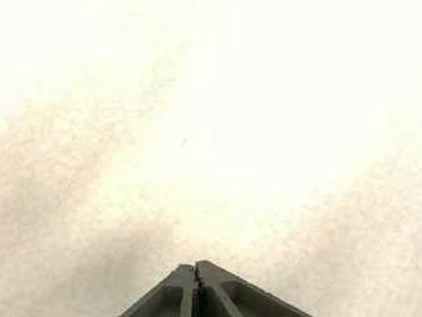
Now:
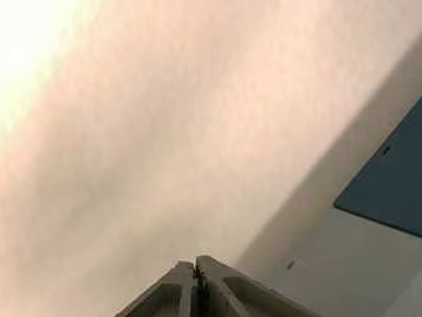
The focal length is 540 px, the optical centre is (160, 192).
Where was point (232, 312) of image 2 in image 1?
on the gripper
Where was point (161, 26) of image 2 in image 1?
out of view
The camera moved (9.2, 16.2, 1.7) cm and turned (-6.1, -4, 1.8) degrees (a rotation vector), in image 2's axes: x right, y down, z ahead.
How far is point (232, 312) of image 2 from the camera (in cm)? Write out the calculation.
Match in image 1: it moves with the camera, so can't triangulate
Depth by eye ≈ 10.2 cm
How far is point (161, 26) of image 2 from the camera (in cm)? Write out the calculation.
Match in image 1: out of view, so can't triangulate
Depth by eye ≈ 18.5 cm
